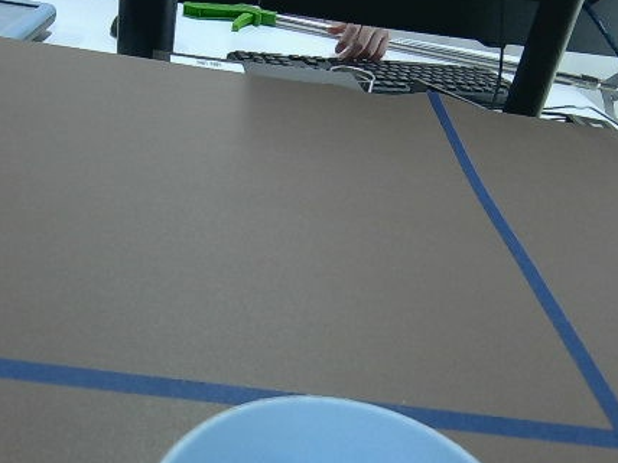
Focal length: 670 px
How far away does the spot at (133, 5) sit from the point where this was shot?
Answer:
Around 74.7cm.
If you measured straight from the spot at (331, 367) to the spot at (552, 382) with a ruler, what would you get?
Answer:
Around 9.9cm.
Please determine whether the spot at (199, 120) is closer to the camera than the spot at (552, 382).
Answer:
No.
